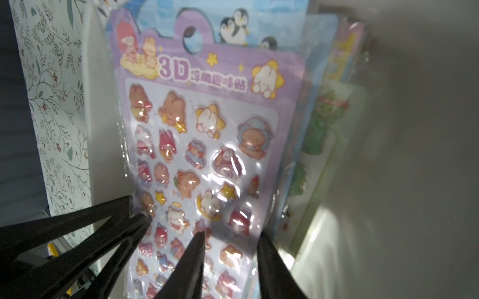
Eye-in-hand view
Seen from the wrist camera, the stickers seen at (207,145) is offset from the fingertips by 0.013 m left.
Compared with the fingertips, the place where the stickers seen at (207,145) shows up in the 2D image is higher.
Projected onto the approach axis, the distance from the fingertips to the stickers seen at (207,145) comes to 0.016 m.
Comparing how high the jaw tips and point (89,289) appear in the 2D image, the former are higher.
